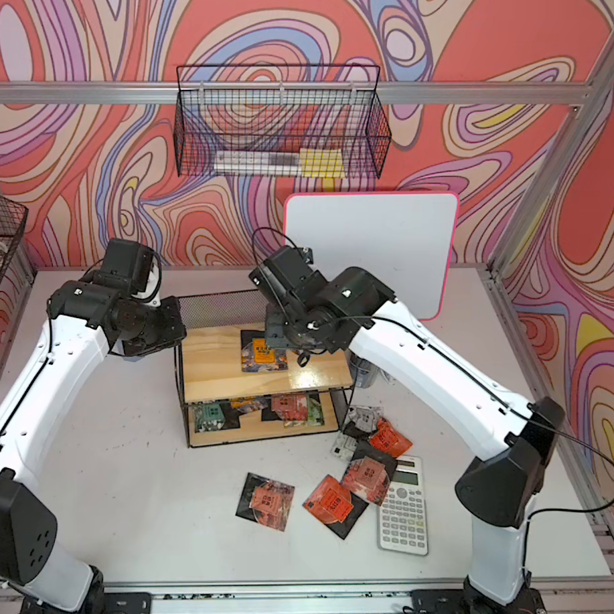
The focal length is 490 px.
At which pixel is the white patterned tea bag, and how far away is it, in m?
(365, 418), 0.939 m
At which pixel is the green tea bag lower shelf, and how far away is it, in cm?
(207, 418), 94.5 cm
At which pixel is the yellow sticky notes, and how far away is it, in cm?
(313, 158), 92.4 cm
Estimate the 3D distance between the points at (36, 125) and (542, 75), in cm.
96.9
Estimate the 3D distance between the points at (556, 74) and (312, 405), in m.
0.765
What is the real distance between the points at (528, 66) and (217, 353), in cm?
77.5
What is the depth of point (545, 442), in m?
0.505
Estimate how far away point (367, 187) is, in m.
1.099
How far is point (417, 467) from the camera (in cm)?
89.3
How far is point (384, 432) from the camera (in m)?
0.914
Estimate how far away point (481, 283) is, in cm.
120.1
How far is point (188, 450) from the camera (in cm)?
92.2
